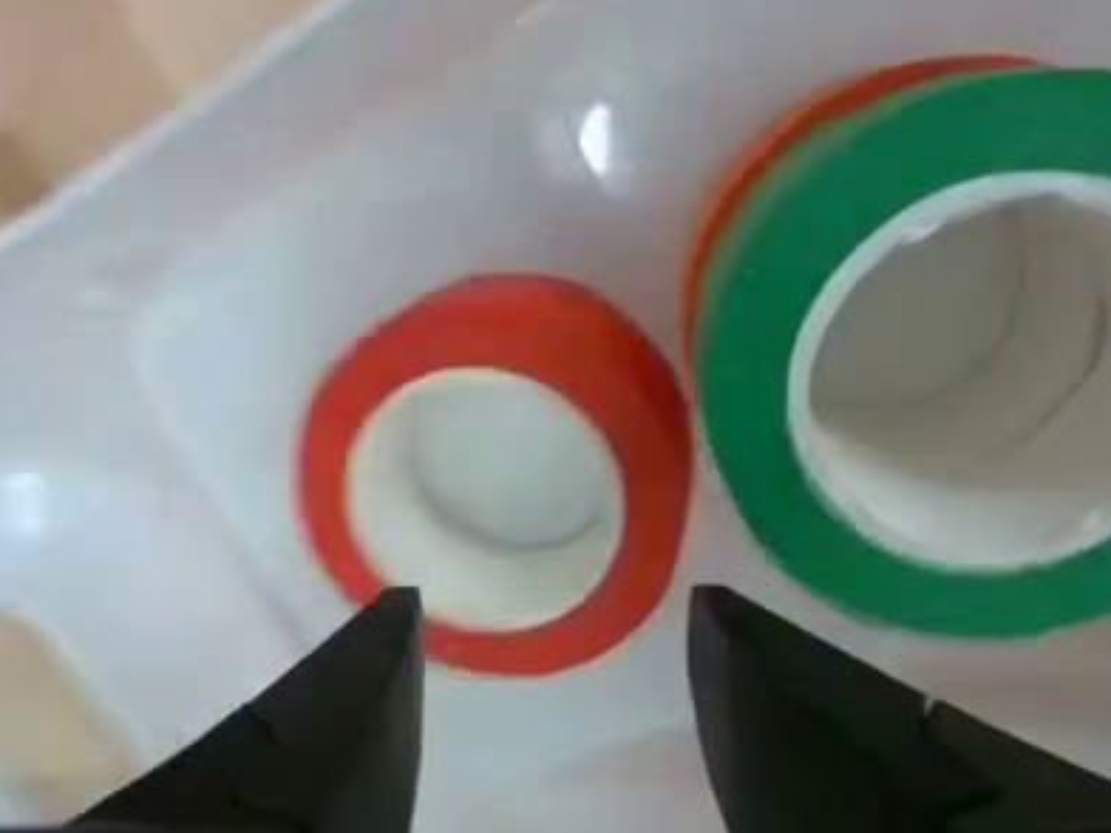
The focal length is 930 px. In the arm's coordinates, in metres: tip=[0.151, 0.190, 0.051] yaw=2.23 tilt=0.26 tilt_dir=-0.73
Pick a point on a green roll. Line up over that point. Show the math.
Green roll: pixel (1004, 344)
Spot straight below the gripper: (621, 499)
Offset right in the image ~ 0.055 m
Offset up in the image ~ 0.025 m
Image right, in the arm's axes = (cos(yaw), sin(yaw)) = (cos(2.23), sin(2.23)) = (-0.612, 0.790)
Image up, in the arm's axes = (-sin(yaw), cos(yaw)) = (-0.790, -0.612)
Move = offset right * image right + offset up * image up = 0.055 * (-0.612, 0.790) + 0.025 * (-0.790, -0.612) = (-0.053, 0.028) m
New position = tip + move = (0.151, 0.190) + (-0.053, 0.028) = (0.098, 0.218) m
Distance to move = sqrt((-0.053)**2 + 0.028**2) = 0.060 m
Lined up before the move (within 0.02 m)? 0.060 >= 0.02, so no
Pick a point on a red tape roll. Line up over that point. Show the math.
Red tape roll: pixel (494, 471)
Spot straight below the gripper: (621, 499)
Offset right in the image ~ -0.024 m
Offset up in the image ~ -0.003 m
Image right, in the arm's axes = (cos(yaw), sin(yaw)) = (cos(2.23), sin(2.23)) = (-0.612, 0.790)
Image up, in the arm's axes = (-sin(yaw), cos(yaw)) = (-0.790, -0.612)
Move = offset right * image right + offset up * image up = -0.024 * (-0.612, 0.790) + (-0.003) * (-0.790, -0.612) = (0.017, -0.017) m
New position = tip + move = (0.151, 0.190) + (0.017, -0.017) = (0.168, 0.173) m
Distance to move = sqrt(0.017**2 + (-0.017)**2) = 0.024 m
Lined up before the move (within 0.02 m)? 0.024 >= 0.02, so no
